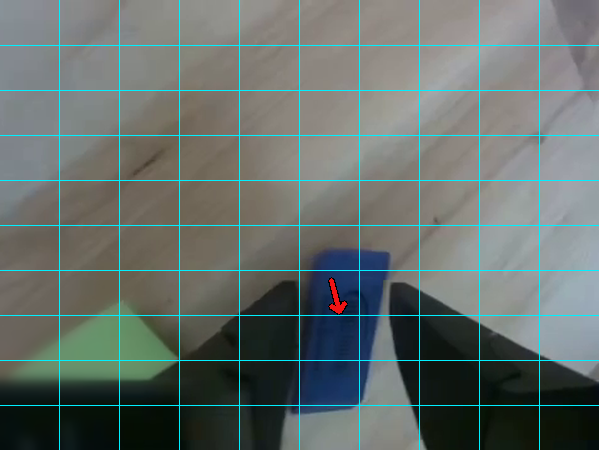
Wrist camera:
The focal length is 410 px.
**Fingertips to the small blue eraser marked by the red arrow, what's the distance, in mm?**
9

